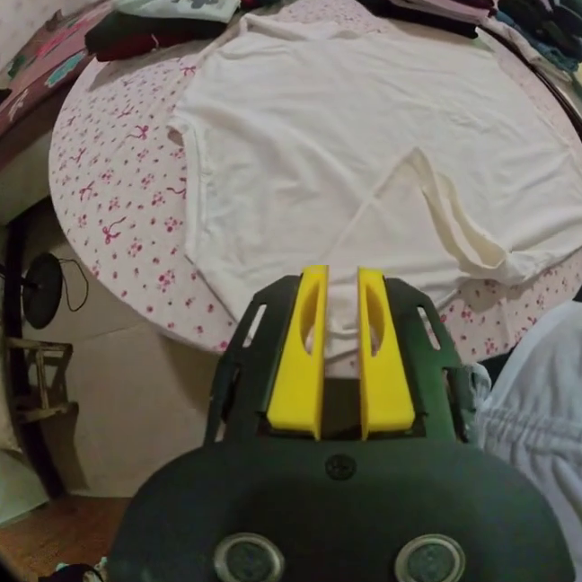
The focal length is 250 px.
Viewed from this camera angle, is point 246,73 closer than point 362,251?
No

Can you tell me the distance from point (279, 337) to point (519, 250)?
28.1 cm

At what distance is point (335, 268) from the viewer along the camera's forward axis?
195 millimetres

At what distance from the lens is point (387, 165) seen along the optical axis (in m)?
0.214

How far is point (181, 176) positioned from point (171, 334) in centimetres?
14.4

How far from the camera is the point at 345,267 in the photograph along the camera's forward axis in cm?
19.5

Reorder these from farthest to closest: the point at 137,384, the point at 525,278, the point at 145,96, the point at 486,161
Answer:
the point at 137,384, the point at 145,96, the point at 486,161, the point at 525,278

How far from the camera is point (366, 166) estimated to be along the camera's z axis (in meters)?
0.214

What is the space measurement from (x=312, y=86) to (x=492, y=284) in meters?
0.305

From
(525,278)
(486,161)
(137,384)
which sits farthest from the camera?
(137,384)

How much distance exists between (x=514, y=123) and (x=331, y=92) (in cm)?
31.3

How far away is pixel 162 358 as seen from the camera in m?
0.857

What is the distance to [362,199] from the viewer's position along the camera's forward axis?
0.675ft

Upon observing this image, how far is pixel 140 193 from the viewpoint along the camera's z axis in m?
0.217

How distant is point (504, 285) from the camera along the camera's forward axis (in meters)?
0.189

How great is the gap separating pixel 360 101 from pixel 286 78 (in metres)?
0.100

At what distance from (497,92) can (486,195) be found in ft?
0.988

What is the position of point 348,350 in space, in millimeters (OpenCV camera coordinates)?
(41, 44, 179)

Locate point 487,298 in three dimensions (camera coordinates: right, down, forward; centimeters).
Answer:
(18.1, 1.1, 18.7)

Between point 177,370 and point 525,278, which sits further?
point 177,370

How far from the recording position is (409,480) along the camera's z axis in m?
0.042

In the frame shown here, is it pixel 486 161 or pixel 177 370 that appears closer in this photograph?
pixel 486 161

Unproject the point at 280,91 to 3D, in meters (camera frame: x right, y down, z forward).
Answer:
(-0.023, -0.233, 0.242)
